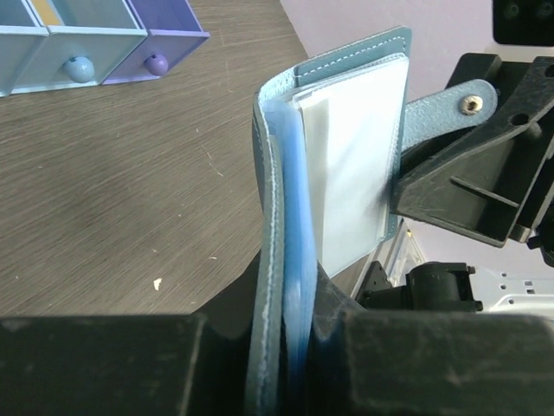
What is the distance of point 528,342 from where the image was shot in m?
0.03

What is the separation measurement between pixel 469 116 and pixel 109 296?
0.26 metres

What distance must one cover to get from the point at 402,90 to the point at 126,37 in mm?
218

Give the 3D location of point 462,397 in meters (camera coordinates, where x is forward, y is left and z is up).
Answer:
(0.029, -0.015, -0.015)

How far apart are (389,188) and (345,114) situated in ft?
0.17

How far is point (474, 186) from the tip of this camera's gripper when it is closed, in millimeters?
104

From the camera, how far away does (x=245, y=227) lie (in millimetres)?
409

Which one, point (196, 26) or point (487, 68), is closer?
point (487, 68)

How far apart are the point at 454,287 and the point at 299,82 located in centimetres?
40.7

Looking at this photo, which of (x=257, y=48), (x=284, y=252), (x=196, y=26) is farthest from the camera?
(x=257, y=48)

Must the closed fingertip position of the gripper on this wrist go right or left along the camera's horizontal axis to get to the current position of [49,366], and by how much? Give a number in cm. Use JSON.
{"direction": "left", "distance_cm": 2.2}

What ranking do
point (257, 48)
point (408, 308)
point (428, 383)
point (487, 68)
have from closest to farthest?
1. point (428, 383)
2. point (487, 68)
3. point (408, 308)
4. point (257, 48)

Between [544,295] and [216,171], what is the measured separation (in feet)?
1.31

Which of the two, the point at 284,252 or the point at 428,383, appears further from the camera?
the point at 284,252

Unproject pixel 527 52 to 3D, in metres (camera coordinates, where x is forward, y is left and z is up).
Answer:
(0.215, -0.149, 0.093)

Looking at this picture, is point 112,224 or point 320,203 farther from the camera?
point 112,224

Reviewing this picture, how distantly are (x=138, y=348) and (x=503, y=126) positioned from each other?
192 mm

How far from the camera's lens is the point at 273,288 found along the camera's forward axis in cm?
7.6

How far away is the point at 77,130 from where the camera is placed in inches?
11.65

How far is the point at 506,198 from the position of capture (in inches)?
7.45

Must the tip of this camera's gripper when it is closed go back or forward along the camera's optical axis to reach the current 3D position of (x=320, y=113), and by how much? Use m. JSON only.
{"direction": "back", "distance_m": 0.025}

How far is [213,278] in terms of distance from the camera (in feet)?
1.15

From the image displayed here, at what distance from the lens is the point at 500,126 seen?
6.81 inches

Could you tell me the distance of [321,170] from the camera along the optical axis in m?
0.14

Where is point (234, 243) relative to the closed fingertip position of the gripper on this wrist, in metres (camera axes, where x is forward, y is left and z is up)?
(0.238, 0.046, -0.018)

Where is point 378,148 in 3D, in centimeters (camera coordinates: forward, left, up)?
(14.8, -4.1, 2.4)

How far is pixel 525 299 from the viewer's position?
1.380 feet
